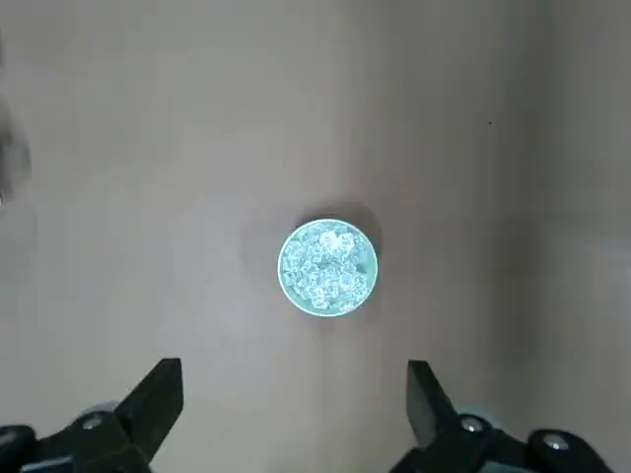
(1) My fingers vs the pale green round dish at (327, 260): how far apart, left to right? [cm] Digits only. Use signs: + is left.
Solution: -1.6
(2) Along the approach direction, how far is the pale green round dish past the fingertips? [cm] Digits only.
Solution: 37.4
